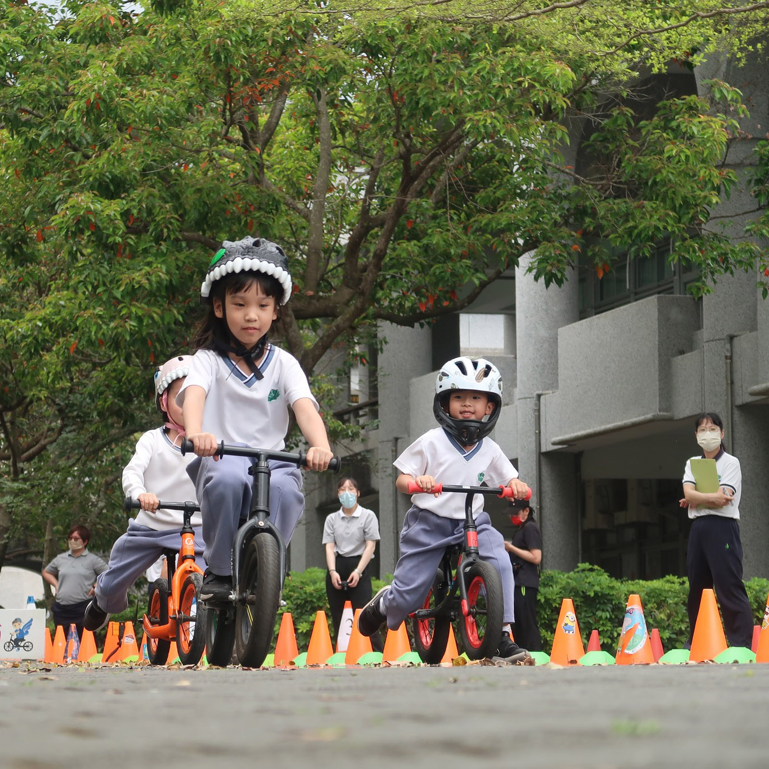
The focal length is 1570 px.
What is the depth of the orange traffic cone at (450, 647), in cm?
1107.8
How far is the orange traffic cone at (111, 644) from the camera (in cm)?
1507.0
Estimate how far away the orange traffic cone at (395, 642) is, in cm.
1187.5
